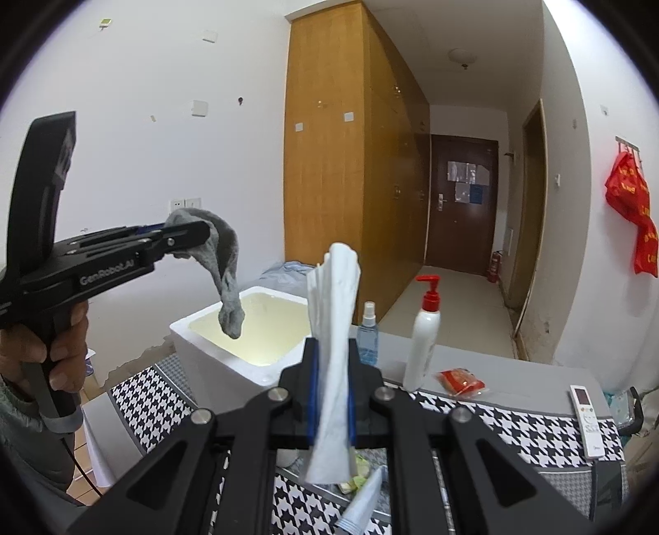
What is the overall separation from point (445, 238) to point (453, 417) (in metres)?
3.880

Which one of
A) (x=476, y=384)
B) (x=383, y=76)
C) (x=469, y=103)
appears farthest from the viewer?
(x=469, y=103)

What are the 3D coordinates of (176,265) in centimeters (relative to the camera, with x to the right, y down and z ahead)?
(-75.3, -7.3, 107.5)

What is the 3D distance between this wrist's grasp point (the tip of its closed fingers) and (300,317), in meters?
0.236

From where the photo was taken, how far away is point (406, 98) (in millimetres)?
1879

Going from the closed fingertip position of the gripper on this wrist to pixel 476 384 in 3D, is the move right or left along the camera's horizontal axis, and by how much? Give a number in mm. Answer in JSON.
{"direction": "right", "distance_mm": 249}

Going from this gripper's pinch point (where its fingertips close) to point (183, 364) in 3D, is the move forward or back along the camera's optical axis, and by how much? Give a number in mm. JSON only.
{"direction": "forward", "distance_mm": 152}

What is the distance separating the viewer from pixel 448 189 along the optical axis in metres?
3.251

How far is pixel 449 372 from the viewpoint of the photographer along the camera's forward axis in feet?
1.312

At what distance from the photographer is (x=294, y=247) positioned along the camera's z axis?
174.8cm

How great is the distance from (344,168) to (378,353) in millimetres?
1197

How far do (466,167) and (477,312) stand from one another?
7.072 ft

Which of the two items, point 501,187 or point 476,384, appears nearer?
point 476,384

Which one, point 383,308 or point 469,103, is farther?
point 469,103

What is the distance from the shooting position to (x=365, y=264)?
5.248 feet

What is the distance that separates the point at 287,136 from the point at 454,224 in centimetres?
283.0

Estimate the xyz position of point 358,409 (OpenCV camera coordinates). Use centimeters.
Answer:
(0.9, 4.1, 7.2)

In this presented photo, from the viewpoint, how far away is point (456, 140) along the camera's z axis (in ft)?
9.645

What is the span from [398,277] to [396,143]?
1281mm

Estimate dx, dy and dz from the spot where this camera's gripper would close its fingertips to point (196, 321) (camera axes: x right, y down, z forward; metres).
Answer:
(-0.176, 0.018, 0.167)

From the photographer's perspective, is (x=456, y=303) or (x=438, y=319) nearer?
(x=438, y=319)

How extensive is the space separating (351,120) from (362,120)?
0.073 m

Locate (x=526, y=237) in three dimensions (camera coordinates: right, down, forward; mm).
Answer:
(2039, -439, 1997)

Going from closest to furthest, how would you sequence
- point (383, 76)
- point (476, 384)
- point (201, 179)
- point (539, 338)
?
point (476, 384) → point (201, 179) → point (539, 338) → point (383, 76)

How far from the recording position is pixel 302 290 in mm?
1421

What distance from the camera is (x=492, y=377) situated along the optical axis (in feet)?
1.283

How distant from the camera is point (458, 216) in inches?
129.47
